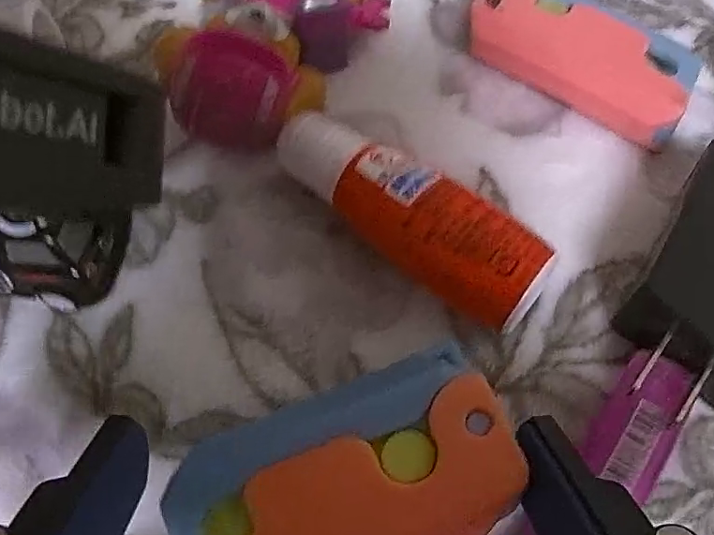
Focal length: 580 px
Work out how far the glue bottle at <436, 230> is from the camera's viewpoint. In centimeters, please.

12.4

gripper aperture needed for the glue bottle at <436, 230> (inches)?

0.9

